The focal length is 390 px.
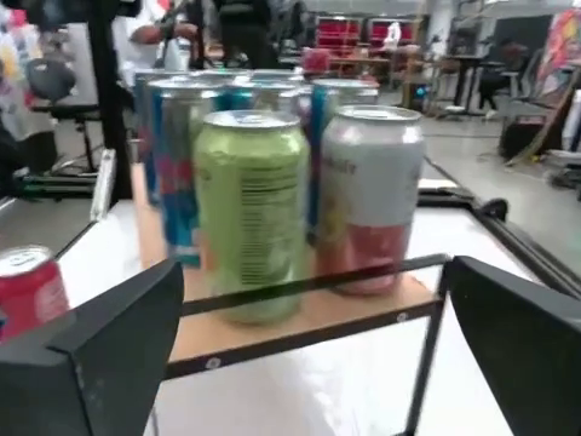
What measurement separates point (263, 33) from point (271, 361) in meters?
0.449

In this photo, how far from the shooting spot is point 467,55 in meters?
5.140

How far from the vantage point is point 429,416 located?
0.363 meters

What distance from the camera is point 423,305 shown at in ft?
0.905

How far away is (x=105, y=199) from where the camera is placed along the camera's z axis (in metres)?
0.732

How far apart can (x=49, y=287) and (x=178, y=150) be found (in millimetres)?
198

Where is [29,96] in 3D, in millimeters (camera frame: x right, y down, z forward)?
(-1988, -927, 2888)

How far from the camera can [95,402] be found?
6.2 cm

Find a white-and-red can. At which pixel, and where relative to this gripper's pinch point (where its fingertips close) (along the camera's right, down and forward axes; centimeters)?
[370,199], offset (4.2, -3.0, 13.3)

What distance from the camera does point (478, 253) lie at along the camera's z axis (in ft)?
2.125

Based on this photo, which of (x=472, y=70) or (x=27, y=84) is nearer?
(x=27, y=84)

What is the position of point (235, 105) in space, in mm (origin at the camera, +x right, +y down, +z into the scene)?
(-38, -76, 265)

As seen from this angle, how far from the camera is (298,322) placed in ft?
0.821

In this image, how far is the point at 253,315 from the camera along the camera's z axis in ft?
0.784

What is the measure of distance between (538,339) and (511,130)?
487.9 cm

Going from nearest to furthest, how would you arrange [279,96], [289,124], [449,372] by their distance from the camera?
1. [289,124]
2. [279,96]
3. [449,372]

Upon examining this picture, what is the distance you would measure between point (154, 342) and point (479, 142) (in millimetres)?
5694

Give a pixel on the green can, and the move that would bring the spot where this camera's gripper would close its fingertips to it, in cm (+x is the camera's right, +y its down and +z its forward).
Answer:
(251, 212), offset (-2.9, -2.1, 10.3)

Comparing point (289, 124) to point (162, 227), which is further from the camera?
point (162, 227)
